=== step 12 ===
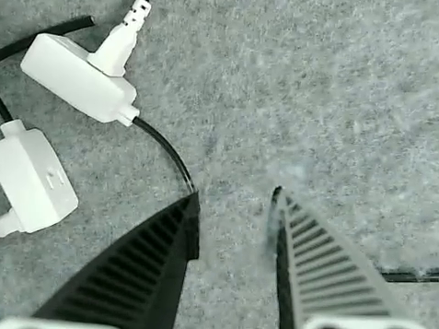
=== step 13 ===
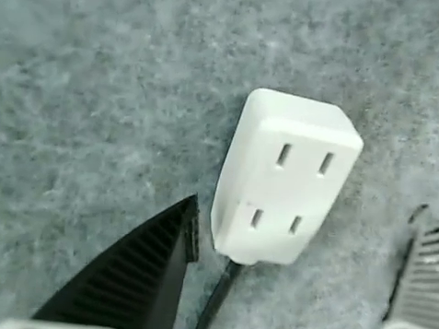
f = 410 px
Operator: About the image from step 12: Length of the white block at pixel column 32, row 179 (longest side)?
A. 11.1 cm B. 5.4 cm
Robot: B.
